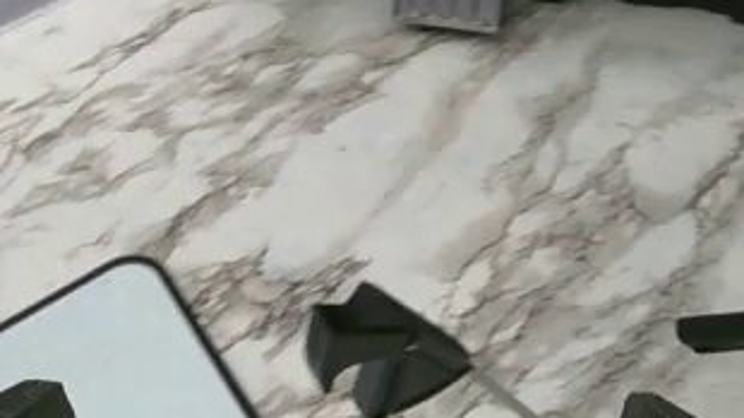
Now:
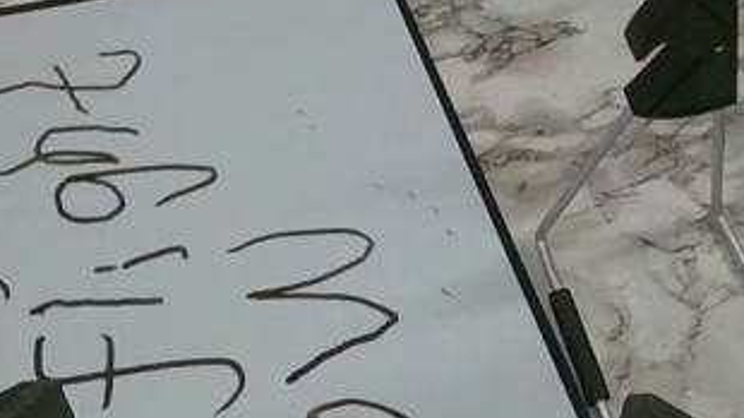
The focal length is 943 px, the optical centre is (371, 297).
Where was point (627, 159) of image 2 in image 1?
[441, 394]
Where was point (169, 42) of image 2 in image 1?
out of view
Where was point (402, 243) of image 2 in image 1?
out of view
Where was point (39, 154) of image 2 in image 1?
out of view
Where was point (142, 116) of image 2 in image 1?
out of view
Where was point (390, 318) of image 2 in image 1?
out of view
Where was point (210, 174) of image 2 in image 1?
out of view
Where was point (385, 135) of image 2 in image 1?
out of view
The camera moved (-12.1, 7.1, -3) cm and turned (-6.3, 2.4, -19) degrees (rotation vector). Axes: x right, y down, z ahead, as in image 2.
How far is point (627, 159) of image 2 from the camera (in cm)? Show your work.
Same point in image 1: (441, 394)
Lens distortion: small
Corrected for the turn = (441, 394) rotated by (6.3, -2.4, 19) degrees = (384, 303)
Shift in x = 384 - 627 = -243 px
Pixels from centre = 384 - 371 = 13 px
Depth = (focal length × move right - pixels from centre × move ahead) / shift = (943 × (-12.1) - 13 × (-3)) / (-243) = (-11410.3 - (-39)) / (-243) = -11371.3 / (-243) = 46.8 cm
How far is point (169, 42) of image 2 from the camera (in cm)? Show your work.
Same point in image 1: out of view, so can't triangulate
Depth ≈ 48.4 cm
